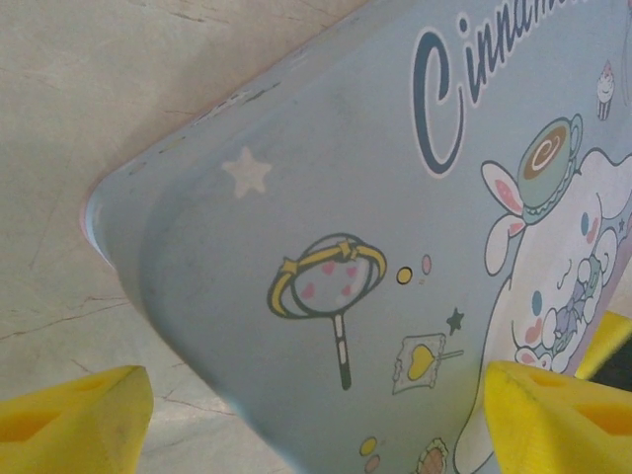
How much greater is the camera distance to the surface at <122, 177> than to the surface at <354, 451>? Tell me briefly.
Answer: Something like 20 millimetres.
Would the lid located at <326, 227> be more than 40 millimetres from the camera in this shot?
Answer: Yes.
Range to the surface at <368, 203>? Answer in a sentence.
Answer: It's about 75 millimetres away.
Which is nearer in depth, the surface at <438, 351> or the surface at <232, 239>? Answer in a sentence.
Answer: The surface at <232, 239> sits closer.
